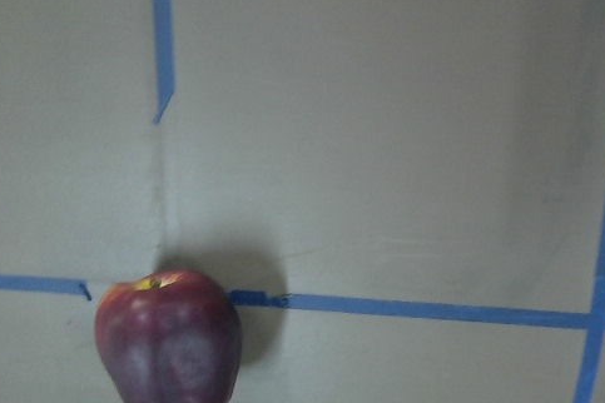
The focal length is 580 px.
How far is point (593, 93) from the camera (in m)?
0.293
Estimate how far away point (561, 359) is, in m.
0.337
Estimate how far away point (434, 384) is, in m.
0.348
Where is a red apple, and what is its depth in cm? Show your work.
Location: (168, 329)
Edges: (101, 360), (241, 345)
Span in pixels = √((241 - 101)² + (360 - 345)²) = 141 px
Actual span ≈ 7.1 cm
Depth = focal length × actual span / span in pixels = 580 × 7.1 / 141 = 29.2 cm
